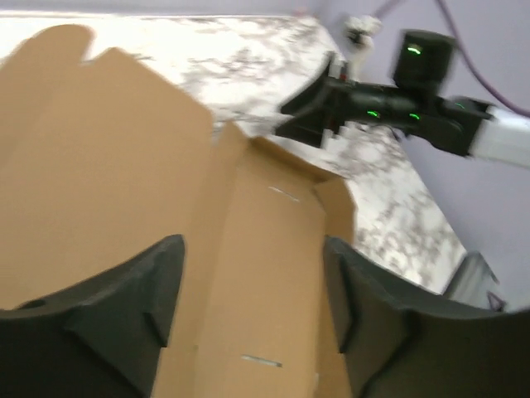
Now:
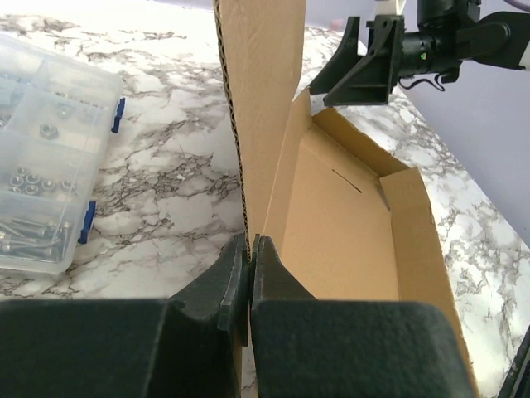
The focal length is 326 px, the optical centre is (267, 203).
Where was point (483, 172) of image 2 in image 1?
[423, 161]
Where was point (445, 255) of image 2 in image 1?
[379, 247]
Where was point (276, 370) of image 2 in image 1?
on the gripper
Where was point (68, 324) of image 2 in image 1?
on the gripper
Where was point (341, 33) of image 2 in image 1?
[303, 20]
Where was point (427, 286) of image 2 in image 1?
hidden
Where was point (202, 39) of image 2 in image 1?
[166, 56]
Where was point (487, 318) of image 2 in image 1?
hidden
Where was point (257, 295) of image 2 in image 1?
on the gripper
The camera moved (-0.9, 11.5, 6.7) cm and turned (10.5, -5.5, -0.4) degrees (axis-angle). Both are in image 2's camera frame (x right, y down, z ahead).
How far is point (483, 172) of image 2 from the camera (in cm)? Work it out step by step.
Match in image 1: (423, 161)
Lens distortion: small
Corrected for the turn = (423, 161) rotated by (-10.5, 5.5, 0.4) degrees = (462, 222)
Shift in y = 222 - 172 = 50 px
Pixels from centre = 222 - 203 = 19 px
Depth = (focal length * move down - pixels from centre * move ahead) / shift = (326 * 11.5 - 19 * 6.7) / 50 = (3749 - 127.3) / 50 = 3621.7 / 50 = 72.4 cm
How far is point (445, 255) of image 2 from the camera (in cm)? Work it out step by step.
Match in image 1: (379, 247)
Lens distortion: small
Corrected for the turn = (379, 247) rotated by (-10.5, 5.5, 0.4) degrees = (421, 314)
Shift in y = 314 - 255 = 59 px
Pixels from centre = 314 - 203 = 111 px
Depth = (focal length * move down - pixels from centre * move ahead) / shift = (326 * 11.5 - 111 * 6.7) / 59 = (3749 - 743.7) / 59 = 3005.3 / 59 = 50.9 cm
